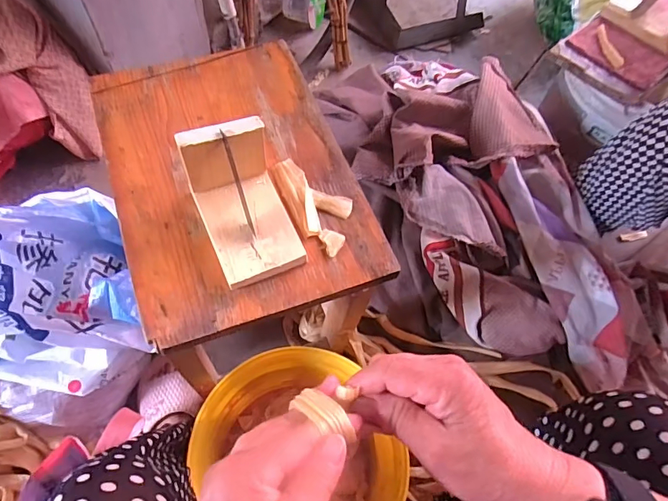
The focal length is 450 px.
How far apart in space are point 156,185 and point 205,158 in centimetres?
8.1

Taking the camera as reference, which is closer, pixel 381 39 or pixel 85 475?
pixel 85 475

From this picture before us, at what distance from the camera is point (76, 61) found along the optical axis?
82.4cm

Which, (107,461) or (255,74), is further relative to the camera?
(255,74)

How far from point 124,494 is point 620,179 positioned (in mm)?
676

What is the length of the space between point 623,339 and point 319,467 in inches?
24.26

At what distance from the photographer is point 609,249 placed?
97.8cm

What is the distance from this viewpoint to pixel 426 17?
1.21 metres

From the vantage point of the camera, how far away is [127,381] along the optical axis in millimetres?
670

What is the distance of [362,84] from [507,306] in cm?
58.6

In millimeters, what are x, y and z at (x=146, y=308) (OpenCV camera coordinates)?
(-162, 50, 380)

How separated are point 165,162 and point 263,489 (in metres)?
0.34

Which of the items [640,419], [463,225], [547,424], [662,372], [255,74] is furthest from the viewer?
[662,372]

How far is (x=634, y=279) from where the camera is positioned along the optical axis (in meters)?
0.74

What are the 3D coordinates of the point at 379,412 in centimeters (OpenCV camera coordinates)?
(2.7, 9.8, 27.3)

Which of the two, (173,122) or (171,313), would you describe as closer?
(171,313)

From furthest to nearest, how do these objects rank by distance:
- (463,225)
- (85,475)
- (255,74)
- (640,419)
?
(463,225), (255,74), (640,419), (85,475)

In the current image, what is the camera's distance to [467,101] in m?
0.73

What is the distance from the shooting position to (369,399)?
0.28 m

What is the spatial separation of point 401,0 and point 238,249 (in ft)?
3.47

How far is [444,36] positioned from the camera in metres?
1.15

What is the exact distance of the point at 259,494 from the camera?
215 millimetres

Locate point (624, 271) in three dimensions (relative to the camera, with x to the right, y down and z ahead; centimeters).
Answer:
(46.2, 3.4, 73.9)
